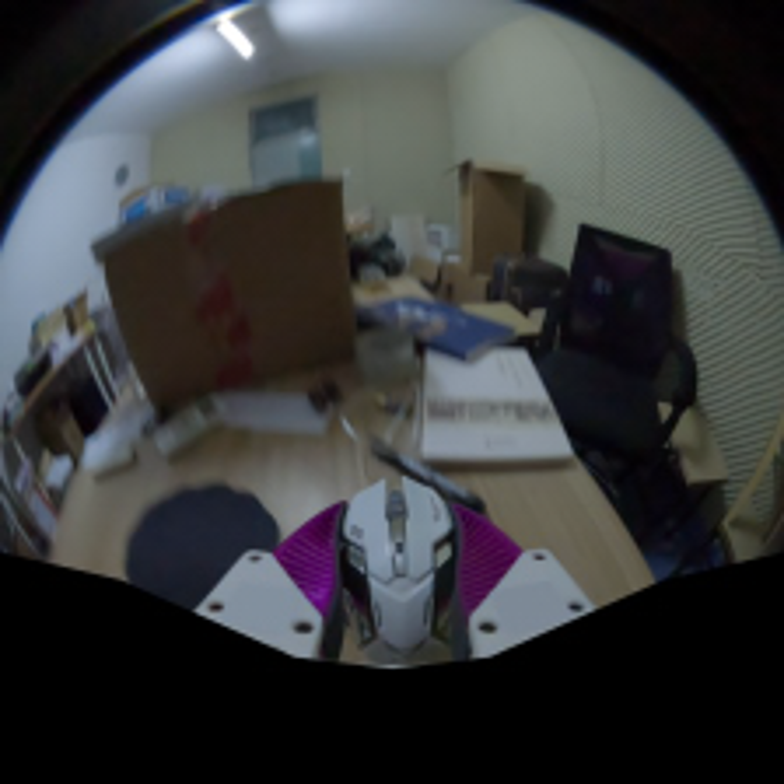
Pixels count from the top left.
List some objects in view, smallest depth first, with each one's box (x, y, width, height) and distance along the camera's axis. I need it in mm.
1. black round mouse pad: [126, 486, 154, 123]; 240 mm
2. black pen: [371, 438, 115, 76]; 330 mm
3. white book: [420, 350, 154, 112]; 372 mm
4. cardboard box: [94, 182, 263, 224]; 400 mm
5. white paper: [214, 392, 118, 42]; 430 mm
6. blue book: [360, 298, 154, 62]; 562 mm
7. black office chair: [536, 224, 160, 266]; 985 mm
8. black bag: [490, 256, 80, 59]; 1512 mm
9. cardboard box: [458, 161, 67, 115]; 1606 mm
10. cardboard box: [438, 262, 52, 42]; 2254 mm
11. white paper: [388, 214, 39, 48]; 2947 mm

